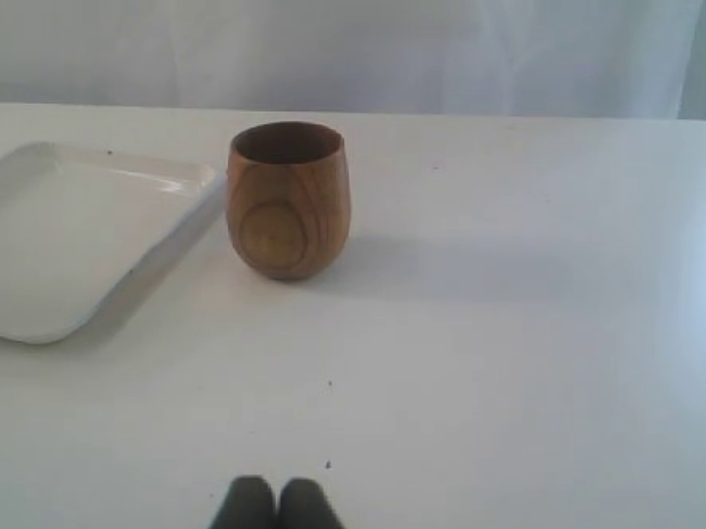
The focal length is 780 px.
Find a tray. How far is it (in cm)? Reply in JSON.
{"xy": [13, 239], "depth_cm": 54.1}
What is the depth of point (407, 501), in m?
0.331
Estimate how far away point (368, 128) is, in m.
0.690
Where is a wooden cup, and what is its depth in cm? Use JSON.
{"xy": [287, 199], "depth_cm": 44.3}
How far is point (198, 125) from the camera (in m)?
0.715
